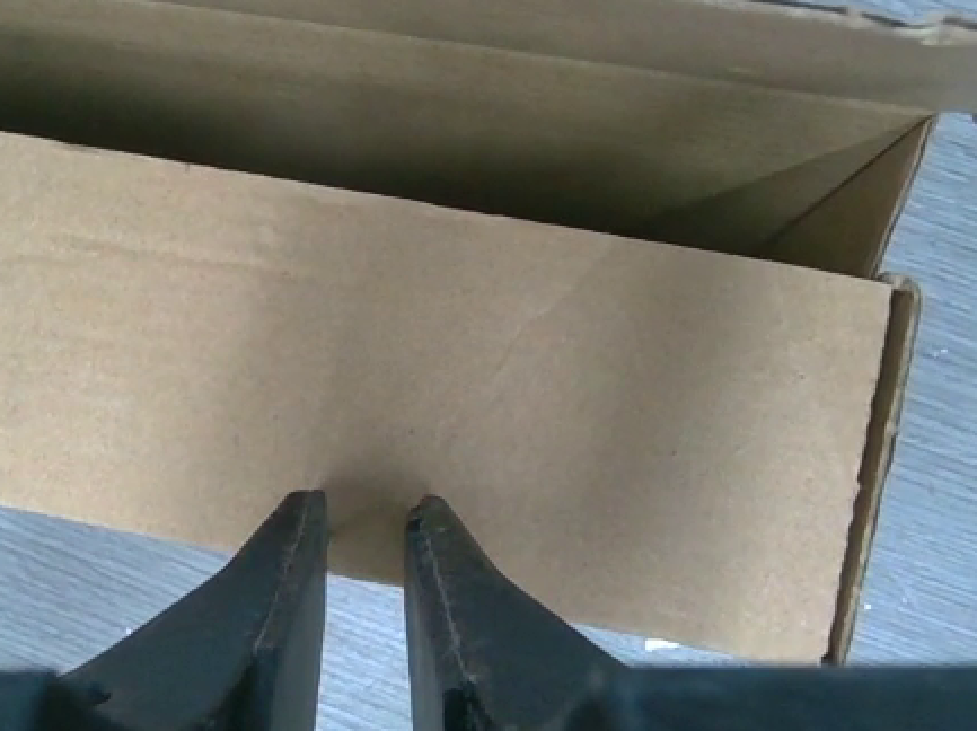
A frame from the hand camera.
The gripper's remaining advance to be level with the plain brown corrugated cardboard box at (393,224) is 3 centimetres.
